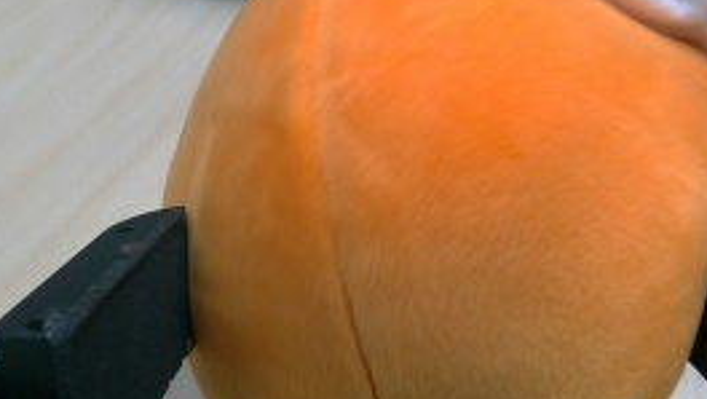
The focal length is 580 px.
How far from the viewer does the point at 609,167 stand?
7.0 cm

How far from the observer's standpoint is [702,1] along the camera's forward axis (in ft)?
0.30

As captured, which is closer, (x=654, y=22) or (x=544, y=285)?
(x=544, y=285)

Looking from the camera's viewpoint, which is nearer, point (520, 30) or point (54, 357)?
point (54, 357)

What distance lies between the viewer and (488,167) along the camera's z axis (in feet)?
0.23

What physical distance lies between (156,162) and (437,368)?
18.1cm

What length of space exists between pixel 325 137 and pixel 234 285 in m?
0.03

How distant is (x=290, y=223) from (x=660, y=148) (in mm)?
48

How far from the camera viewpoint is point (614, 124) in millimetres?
71

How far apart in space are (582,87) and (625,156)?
0.034ft

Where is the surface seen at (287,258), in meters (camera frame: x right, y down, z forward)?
(-0.008, 0.007, 0.073)

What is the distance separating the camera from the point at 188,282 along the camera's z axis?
0.09 meters

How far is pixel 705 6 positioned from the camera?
0.09 m

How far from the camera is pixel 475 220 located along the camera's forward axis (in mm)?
68

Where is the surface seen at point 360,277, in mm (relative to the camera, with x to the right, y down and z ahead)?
(1, 9, 69)

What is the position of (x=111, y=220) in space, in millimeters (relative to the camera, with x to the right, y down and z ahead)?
(-84, 7, 207)

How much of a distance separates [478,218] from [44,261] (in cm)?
17.5

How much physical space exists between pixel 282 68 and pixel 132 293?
0.112ft

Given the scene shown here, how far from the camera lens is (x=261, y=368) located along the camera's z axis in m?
0.08

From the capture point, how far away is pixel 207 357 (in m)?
0.09
